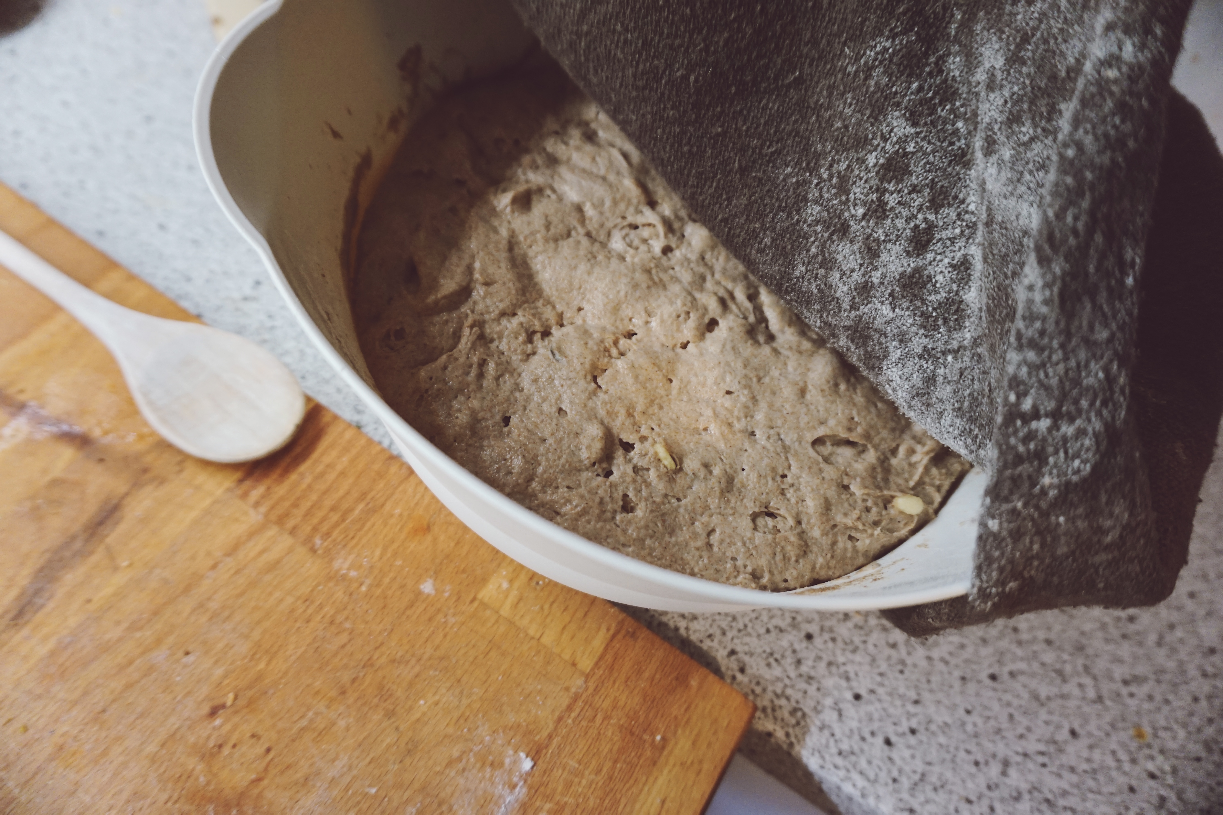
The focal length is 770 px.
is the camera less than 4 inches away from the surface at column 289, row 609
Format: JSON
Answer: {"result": false}
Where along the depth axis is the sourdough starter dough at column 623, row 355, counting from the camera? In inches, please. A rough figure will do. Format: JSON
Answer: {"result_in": 10}
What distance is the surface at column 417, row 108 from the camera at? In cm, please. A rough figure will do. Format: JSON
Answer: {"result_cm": 29}
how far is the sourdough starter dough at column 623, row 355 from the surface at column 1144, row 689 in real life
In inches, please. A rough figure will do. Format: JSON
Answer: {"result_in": 8}
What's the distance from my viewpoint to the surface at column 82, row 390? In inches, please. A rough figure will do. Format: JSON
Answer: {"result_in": 11}
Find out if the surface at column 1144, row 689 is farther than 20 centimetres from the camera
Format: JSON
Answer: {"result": true}
